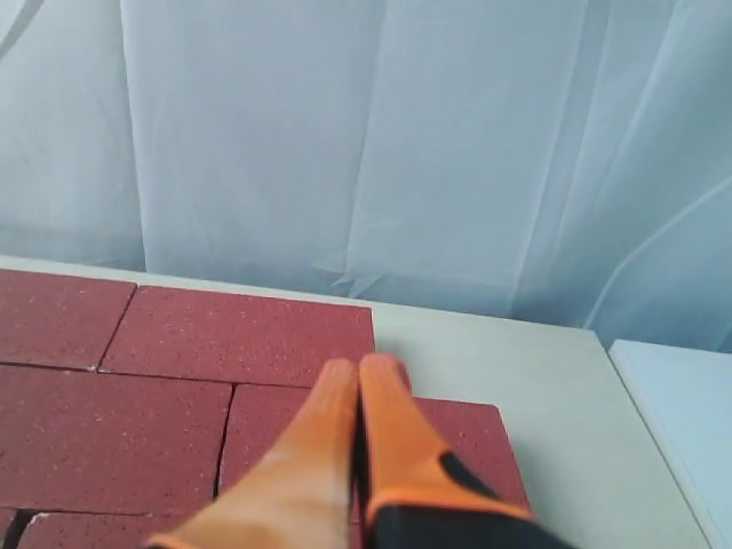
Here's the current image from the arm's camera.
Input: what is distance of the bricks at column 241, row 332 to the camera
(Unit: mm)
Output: 540
